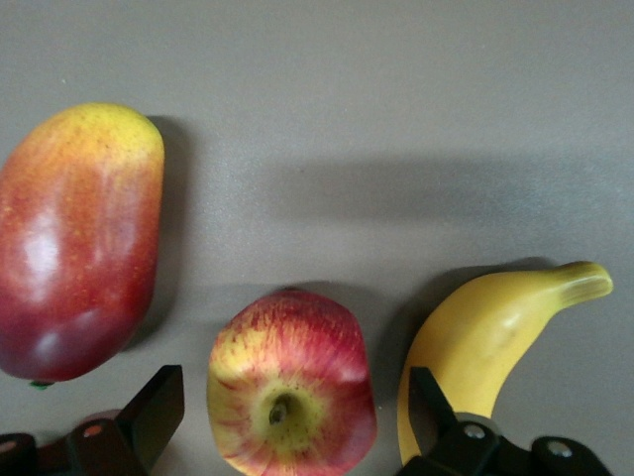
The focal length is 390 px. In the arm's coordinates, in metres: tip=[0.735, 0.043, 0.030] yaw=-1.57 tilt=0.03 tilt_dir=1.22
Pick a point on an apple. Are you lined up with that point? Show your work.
Apple: at (292, 388)
Going straight down, the gripper lands at: (296, 387)
Offset right in the picture ≈ 0.002 m
Offset up in the picture ≈ 0.014 m
Picture right, in the arm's axes = (cos(yaw), sin(yaw)) = (cos(-1.57), sin(-1.57)) = (0.001, -1.000)
Picture up, in the arm's axes = (-sin(yaw), cos(yaw)) = (1.000, 0.001)
Move = offset right × picture right + offset up × picture up = 0.002 × (0.001, -1.000) + 0.014 × (1.000, 0.001) = (0.014, -0.002) m
Goal = tip + move = (0.735, 0.043) + (0.014, -0.002) = (0.749, 0.041) m
Distance to move = √(0.014² + (-0.002)²) = 0.014 m
Lined up (within 0.02 m)? 0.014 < 0.02, so yes
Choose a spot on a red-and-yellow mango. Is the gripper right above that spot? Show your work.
Red-and-yellow mango: at (78, 239)
Going straight down, the gripper lands at: (296, 387)
Offset right in the picture ≈ -0.076 m
Offset up in the picture ≈ 0.067 m
Picture right, in the arm's axes = (cos(yaw), sin(yaw)) = (cos(-1.57), sin(-1.57)) = (0.001, -1.000)
Picture up, in the arm's axes = (-sin(yaw), cos(yaw)) = (1.000, 0.001)
Move = offset right × picture right + offset up × picture up = -0.076 × (0.001, -1.000) + 0.067 × (1.000, 0.001) = (0.067, 0.076) m
Goal = tip + move = (0.735, 0.043) + (0.067, 0.076) = (0.802, 0.119) m
Distance to move = √(0.067² + 0.076²) = 0.101 m
Lined up (within 0.02 m)? 0.101 ≥ 0.02, so no
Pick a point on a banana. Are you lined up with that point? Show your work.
Banana: at (495, 342)
Going straight down, the gripper lands at: (296, 387)
Offset right in the picture ≈ 0.085 m
Offset up in the picture ≈ 0.019 m
Picture right, in the arm's axes = (cos(yaw), sin(yaw)) = (cos(-1.57), sin(-1.57)) = (0.001, -1.000)
Picture up, in the arm's axes = (-sin(yaw), cos(yaw)) = (1.000, 0.001)
Move = offset right × picture right + offset up × picture up = 0.085 × (0.001, -1.000) + 0.019 × (1.000, 0.001) = (0.019, -0.085) m
Goal = tip + move = (0.735, 0.043) + (0.019, -0.085) = (0.754, -0.042) m
Distance to move = √(0.019² + (-0.085)²) = 0.087 m
Lined up (within 0.02 m)? 0.087 ≥ 0.02, so no
